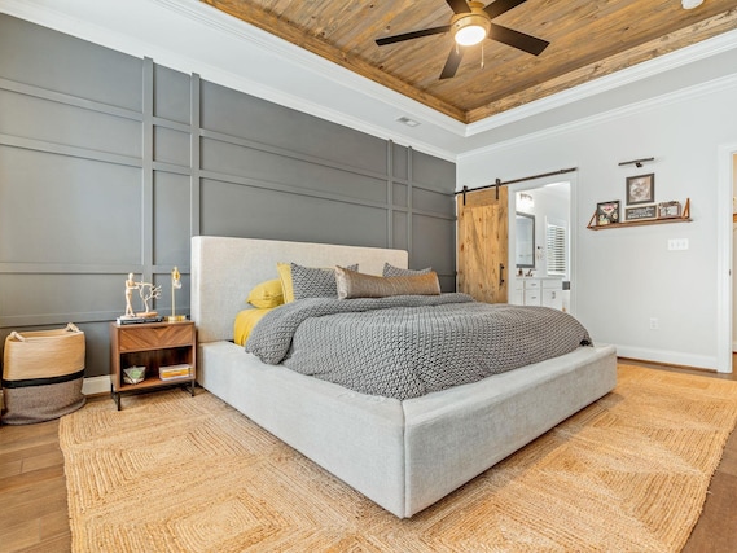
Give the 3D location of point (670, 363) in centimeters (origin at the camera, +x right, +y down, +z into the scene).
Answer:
(291, 84, 354)

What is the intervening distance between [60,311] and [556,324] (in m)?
3.32

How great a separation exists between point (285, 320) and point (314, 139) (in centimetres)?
242

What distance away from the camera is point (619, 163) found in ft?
12.7

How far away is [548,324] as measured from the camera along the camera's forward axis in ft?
7.73

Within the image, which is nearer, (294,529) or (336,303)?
(294,529)

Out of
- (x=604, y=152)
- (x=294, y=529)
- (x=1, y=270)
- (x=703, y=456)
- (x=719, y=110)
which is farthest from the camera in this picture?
(x=604, y=152)

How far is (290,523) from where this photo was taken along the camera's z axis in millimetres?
1331

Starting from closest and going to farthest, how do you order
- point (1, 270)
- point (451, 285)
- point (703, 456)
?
point (703, 456)
point (1, 270)
point (451, 285)

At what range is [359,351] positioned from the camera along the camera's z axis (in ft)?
5.56

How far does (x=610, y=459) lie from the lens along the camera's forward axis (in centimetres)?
172

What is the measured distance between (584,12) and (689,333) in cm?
296

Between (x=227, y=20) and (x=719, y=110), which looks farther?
(x=719, y=110)

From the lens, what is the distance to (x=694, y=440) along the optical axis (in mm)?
1888

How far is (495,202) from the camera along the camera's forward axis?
16.1 feet

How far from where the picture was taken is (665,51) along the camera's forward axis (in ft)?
9.96

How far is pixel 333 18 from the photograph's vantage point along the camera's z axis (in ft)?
9.69

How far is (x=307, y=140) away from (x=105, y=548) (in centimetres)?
348

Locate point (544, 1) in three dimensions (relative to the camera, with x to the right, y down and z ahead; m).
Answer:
(1.27, -1.98, 2.67)

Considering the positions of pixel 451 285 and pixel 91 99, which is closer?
pixel 91 99

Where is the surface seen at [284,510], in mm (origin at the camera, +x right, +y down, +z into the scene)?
(-309, 868, 1405)

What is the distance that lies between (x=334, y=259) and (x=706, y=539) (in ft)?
10.4

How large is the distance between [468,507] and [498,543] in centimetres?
20
